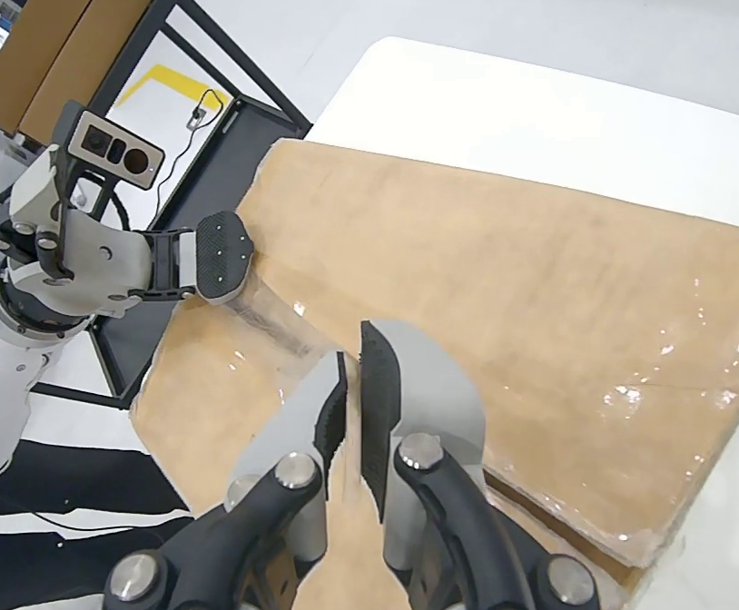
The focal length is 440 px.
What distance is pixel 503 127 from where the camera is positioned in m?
0.431

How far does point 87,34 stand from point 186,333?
0.633 meters

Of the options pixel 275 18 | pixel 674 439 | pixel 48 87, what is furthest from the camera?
pixel 275 18

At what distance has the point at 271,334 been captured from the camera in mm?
265

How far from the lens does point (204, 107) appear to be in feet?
6.551

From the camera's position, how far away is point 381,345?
0.105 m

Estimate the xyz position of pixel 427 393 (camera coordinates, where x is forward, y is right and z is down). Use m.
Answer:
(0.088, 0.011, 0.019)

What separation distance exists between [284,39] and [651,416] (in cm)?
213.8

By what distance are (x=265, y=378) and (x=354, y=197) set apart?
0.119 m

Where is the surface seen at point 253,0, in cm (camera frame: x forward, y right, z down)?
(219.5, -58.0, -149.2)

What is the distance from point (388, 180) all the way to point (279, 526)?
8.44 inches

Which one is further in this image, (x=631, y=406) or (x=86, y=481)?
(x=86, y=481)

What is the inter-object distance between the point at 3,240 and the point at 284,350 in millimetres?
168

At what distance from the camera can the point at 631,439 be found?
0.149m

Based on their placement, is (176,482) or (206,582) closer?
(206,582)

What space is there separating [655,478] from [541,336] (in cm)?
6.3

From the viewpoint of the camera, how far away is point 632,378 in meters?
0.155

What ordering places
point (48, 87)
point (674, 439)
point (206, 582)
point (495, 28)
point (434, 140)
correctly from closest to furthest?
point (206, 582) < point (674, 439) < point (434, 140) < point (48, 87) < point (495, 28)

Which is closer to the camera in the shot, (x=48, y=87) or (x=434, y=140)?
(x=434, y=140)

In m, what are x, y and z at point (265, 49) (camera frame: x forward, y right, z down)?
(1.938, -0.460, -1.095)

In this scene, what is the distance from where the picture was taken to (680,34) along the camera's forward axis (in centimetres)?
99.3

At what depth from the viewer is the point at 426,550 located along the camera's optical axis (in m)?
0.076

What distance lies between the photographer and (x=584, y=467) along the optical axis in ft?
0.505
